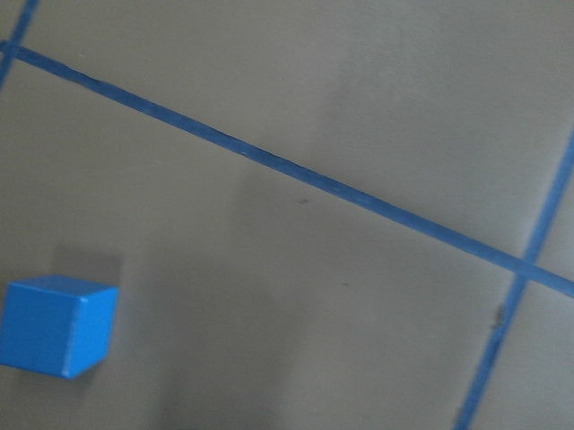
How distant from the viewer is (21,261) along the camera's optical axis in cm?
30.0

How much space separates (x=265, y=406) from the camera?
0.956 ft

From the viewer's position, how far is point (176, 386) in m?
0.29

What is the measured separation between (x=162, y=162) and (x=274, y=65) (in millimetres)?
107

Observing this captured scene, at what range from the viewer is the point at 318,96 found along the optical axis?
11.73 inches

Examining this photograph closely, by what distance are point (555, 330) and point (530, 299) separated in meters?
0.03

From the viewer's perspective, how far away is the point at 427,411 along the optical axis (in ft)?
0.95

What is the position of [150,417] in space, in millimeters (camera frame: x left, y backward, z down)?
(98, -293, 144)

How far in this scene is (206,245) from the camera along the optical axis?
29.6 cm

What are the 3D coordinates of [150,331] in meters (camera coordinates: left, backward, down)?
(0.098, -0.295, 0.084)

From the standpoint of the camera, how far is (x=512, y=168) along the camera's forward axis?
292 mm

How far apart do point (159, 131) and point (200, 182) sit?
0.157 ft

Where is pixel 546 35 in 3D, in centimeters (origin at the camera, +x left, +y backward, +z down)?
(-18.5, -29.5, -12.8)

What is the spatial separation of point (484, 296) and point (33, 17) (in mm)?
385

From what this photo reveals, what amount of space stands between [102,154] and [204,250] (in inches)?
4.02

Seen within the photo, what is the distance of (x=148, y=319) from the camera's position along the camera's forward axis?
296 mm

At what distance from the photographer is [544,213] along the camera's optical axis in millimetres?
291

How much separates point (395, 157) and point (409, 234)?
56 millimetres
